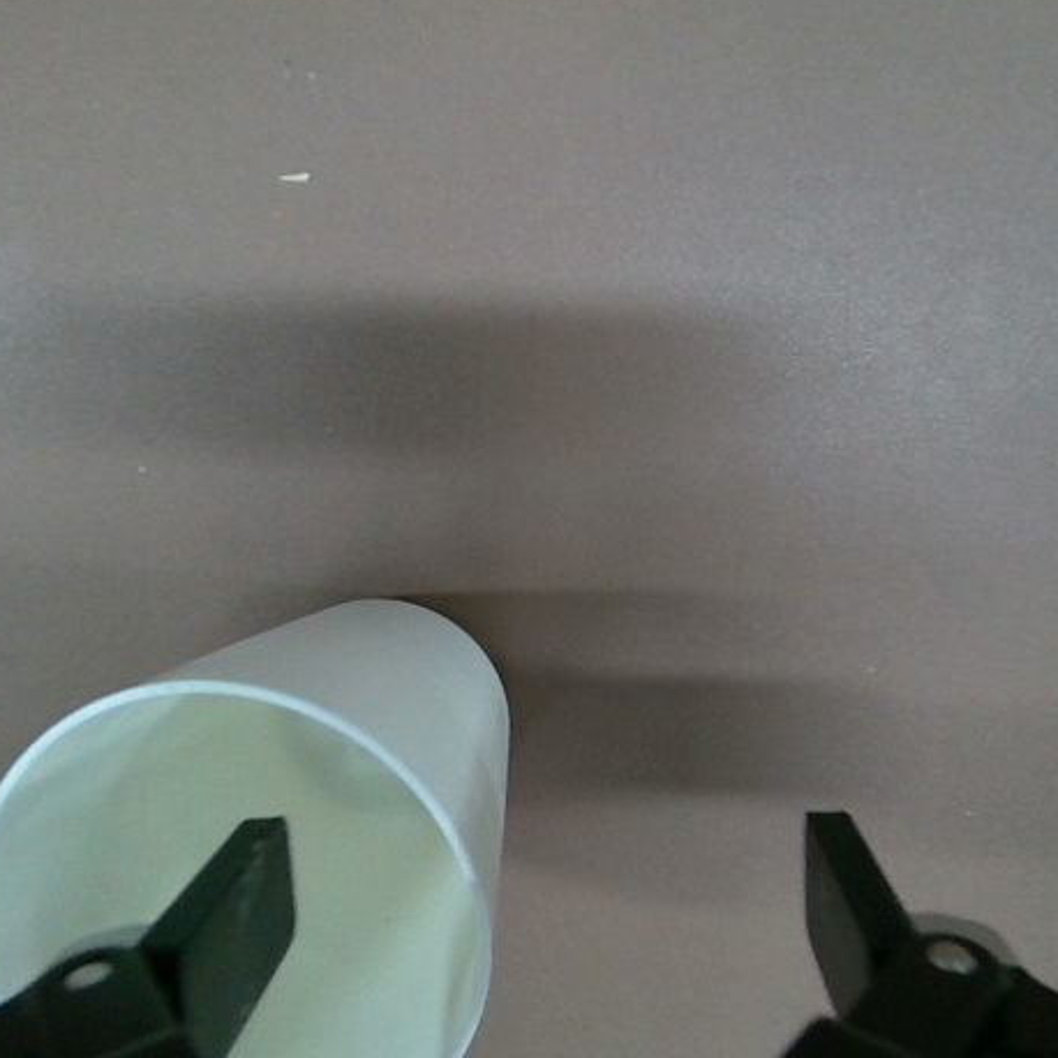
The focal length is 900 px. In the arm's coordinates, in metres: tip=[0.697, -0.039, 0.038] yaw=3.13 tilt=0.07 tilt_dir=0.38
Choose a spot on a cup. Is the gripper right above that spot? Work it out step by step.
Cup: at (352, 721)
Spot straight below the gripper: (547, 832)
Error right in the picture: about -0.020 m
Error up in the picture: about 0.037 m
Picture right, in the arm's axes = (cos(yaw), sin(yaw)) = (cos(3.13), sin(3.13)) = (-1.000, 0.012)
Picture up, in the arm's axes = (-sin(yaw), cos(yaw)) = (-0.012, -1.000)
Move = error right * picture right + error up * picture up = -0.020 * (-1.000, 0.012) + 0.037 * (-0.012, -1.000) = (0.020, -0.037) m
New position = tip + move = (0.697, -0.039) + (0.020, -0.037) = (0.717, -0.076) m
Length of the move = sqrt(0.020^2 + (-0.037)^2) = 0.042 m
Lined up (within 0.02 m)? 0.042 >= 0.02, so no
